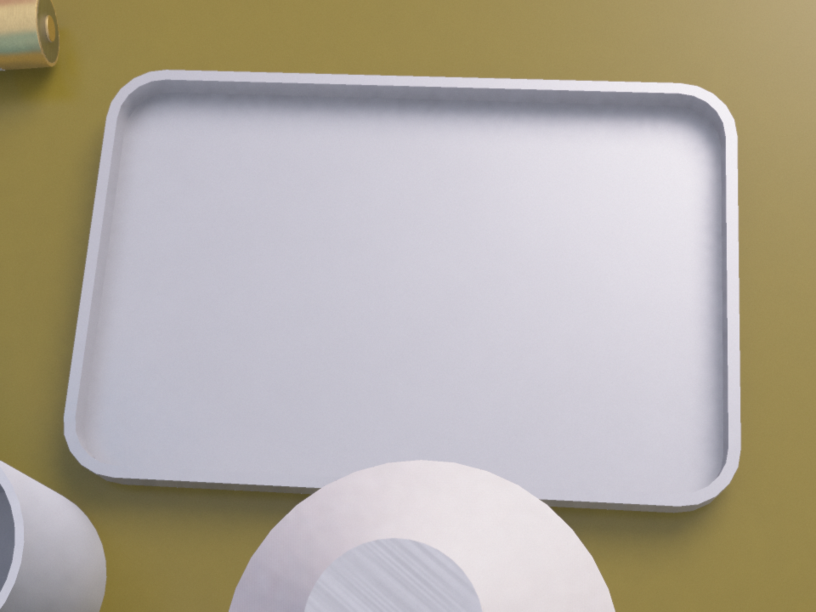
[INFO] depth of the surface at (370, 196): 23 in
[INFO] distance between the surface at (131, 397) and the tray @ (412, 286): 5 in
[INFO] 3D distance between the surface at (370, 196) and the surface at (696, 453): 7 in
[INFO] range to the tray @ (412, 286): 22 in
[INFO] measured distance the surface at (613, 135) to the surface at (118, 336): 9 in
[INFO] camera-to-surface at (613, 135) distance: 23 in
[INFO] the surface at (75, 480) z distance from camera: 22 in
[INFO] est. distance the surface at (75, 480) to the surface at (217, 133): 6 in
